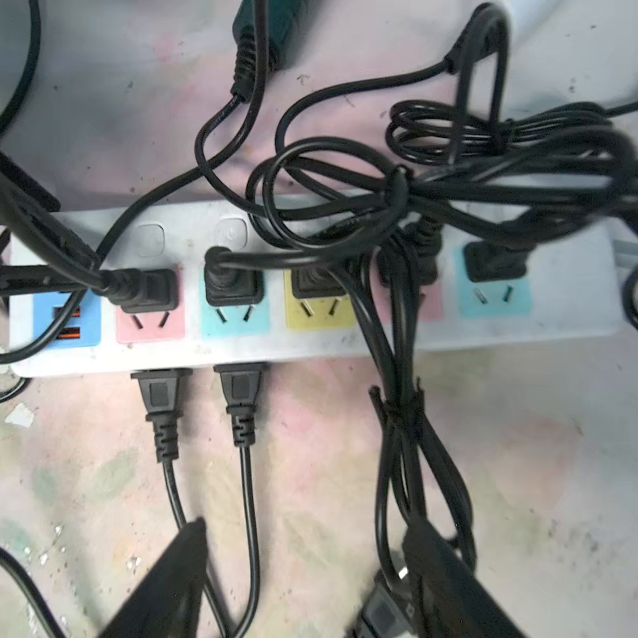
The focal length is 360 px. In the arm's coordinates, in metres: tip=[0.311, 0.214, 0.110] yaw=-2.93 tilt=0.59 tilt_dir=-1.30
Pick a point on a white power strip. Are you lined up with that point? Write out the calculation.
White power strip: pixel (566, 287)
Spot straight below the gripper: (303, 451)
Offset right in the image ≈ 0.129 m
Offset up in the image ≈ 0.079 m
Image right, in the arm's axes = (cos(yaw), sin(yaw)) = (cos(-2.93), sin(-2.93)) = (-0.978, -0.210)
Image up, in the arm's axes = (-sin(yaw), cos(yaw)) = (0.210, -0.978)
Move = offset right × image right + offset up × image up = 0.129 × (-0.978, -0.210) + 0.079 × (0.210, -0.978) = (-0.110, -0.104) m
Goal = tip + move = (0.311, 0.214) + (-0.110, -0.104) = (0.201, 0.110) m
Length of the move = √((-0.110)² + (-0.104)²) = 0.151 m
Lined up (within 0.02 m)? 0.151 ≥ 0.02, so no
